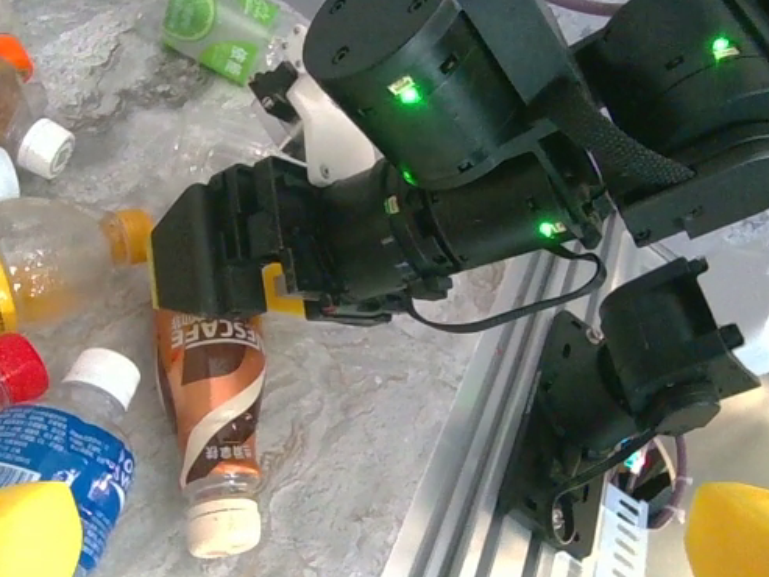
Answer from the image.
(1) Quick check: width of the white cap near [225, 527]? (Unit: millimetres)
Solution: ~31 mm
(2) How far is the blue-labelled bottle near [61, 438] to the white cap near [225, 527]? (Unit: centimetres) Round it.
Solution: ~8 cm
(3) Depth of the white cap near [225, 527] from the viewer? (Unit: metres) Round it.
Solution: ~0.27 m
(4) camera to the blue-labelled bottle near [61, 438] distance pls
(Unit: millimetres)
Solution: ~234 mm
